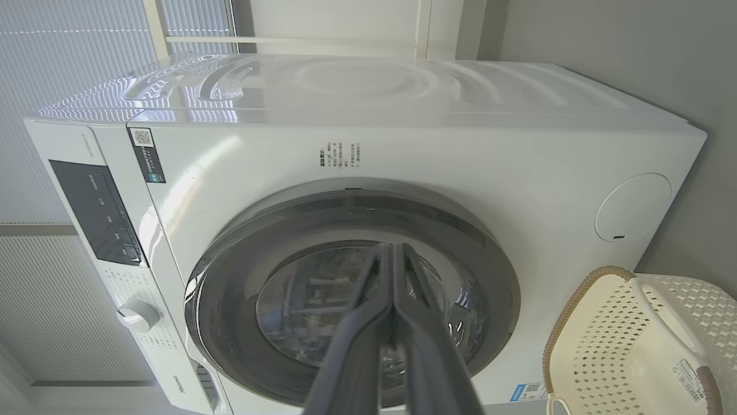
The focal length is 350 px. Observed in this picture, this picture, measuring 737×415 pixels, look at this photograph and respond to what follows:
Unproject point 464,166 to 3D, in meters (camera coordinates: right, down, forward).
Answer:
(0.108, -0.045, 0.387)

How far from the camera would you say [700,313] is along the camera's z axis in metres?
0.342

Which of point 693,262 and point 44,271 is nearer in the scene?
point 693,262

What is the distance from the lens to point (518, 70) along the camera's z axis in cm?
62.8

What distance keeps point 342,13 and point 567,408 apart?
3.554ft

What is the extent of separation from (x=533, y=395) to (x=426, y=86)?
2.017 feet

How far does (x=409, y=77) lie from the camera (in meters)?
0.553

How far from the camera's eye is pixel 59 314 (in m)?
1.549

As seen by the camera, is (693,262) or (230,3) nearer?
(693,262)

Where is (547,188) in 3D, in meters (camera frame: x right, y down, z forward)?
(0.214, -0.022, 0.407)

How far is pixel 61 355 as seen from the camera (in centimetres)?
169.2

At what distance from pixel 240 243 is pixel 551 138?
362 mm

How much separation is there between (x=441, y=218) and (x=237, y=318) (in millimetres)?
319

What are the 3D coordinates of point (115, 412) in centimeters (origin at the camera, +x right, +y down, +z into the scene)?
(-121.0, 98.2, 168.6)

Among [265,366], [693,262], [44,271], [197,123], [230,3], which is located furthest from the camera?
[44,271]

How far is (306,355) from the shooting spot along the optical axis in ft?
1.924

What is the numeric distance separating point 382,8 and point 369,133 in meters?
0.828

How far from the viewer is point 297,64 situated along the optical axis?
1.975 feet

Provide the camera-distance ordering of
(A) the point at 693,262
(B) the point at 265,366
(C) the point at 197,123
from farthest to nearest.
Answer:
(B) the point at 265,366 > (A) the point at 693,262 > (C) the point at 197,123

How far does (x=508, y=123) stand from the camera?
381mm

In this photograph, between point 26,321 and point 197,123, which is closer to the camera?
point 197,123

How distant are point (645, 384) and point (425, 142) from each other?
0.505 m

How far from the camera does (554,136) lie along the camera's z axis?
1.217 ft
